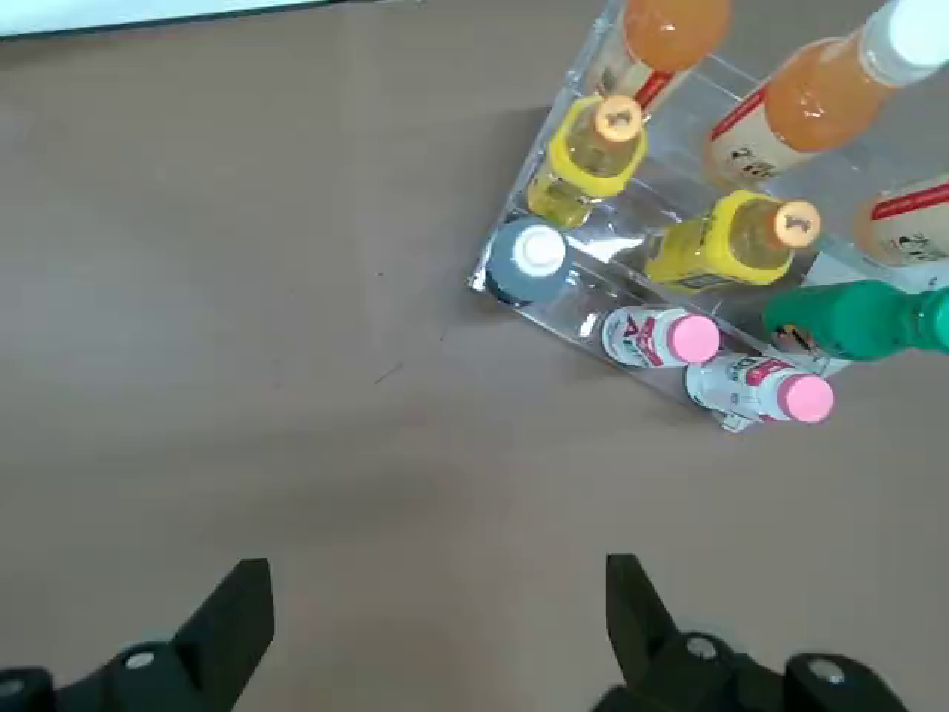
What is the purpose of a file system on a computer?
A file system organises how data is stored and retrieved on a storage device.
Operator check: the green bottle at (x=860, y=318) left or right of TCP?
right
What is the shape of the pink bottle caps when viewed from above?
Round.
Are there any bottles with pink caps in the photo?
Yes, pink-capped bottles are visible.
How far are the fingers' ends from the point at (x=525, y=260)? A rough figure will do.
314 mm
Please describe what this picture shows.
Several colourful bottles stand in a clear plastic holder on a plain brownish-grey surface, with two black gripper fingers at the bottom of the view.
